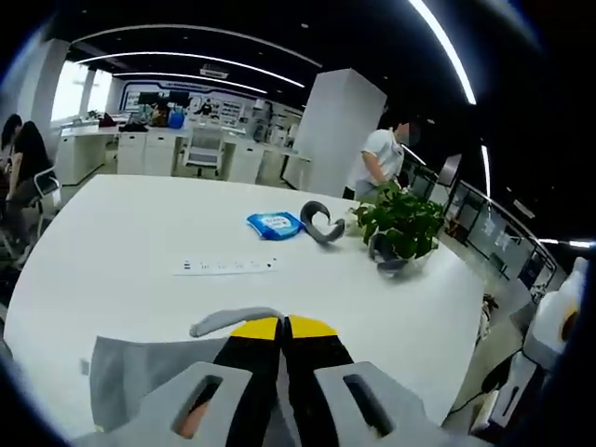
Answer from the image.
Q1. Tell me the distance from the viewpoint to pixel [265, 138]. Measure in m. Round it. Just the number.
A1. 3.3

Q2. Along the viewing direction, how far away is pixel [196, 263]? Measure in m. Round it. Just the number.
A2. 0.4

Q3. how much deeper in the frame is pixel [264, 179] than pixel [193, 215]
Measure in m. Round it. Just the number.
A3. 3.1

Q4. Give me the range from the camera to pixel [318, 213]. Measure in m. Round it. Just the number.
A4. 0.9

